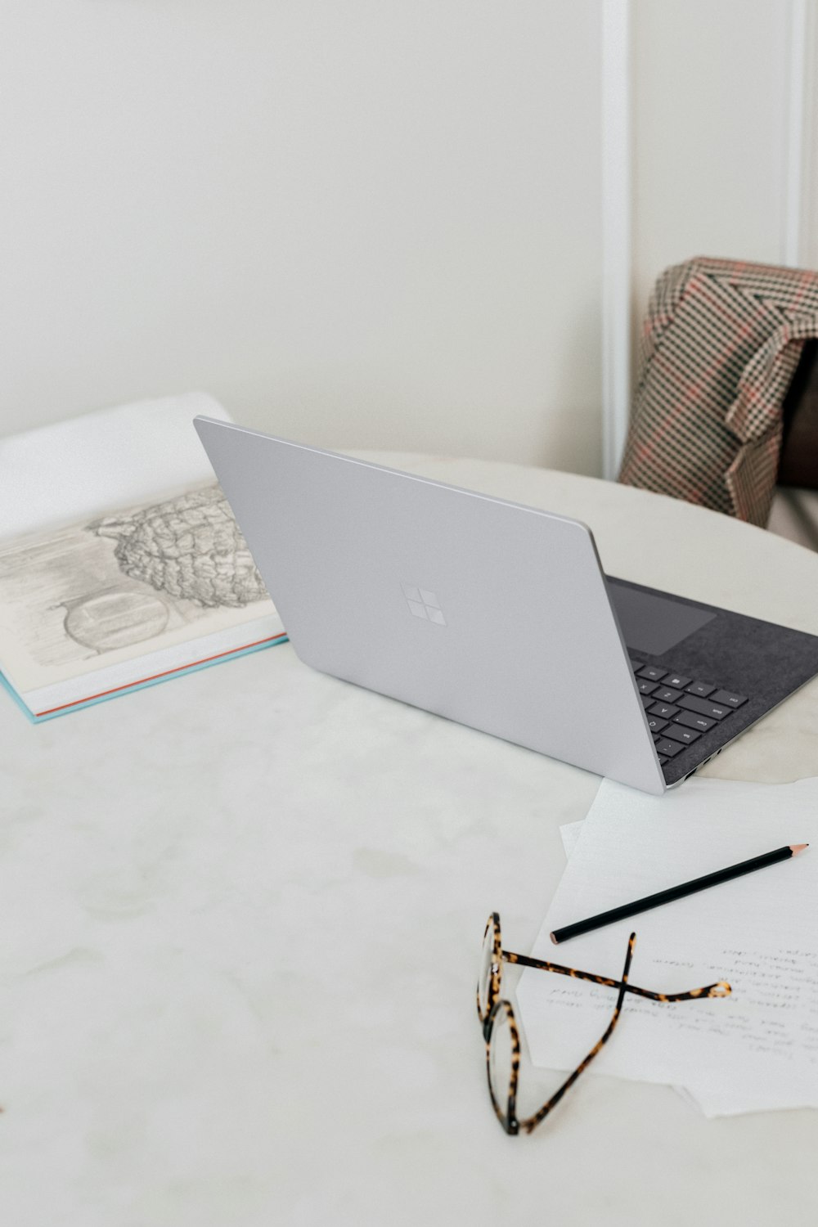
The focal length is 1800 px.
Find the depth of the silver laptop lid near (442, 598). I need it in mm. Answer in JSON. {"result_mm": 1153}
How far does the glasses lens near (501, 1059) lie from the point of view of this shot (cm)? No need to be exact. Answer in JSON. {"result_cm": 96}
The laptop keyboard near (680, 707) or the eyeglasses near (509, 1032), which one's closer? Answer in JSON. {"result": "eyeglasses"}
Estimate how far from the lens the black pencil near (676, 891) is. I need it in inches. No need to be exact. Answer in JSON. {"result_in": 42}
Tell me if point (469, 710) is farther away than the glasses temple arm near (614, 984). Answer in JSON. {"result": true}
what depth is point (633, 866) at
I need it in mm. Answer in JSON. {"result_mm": 1088}
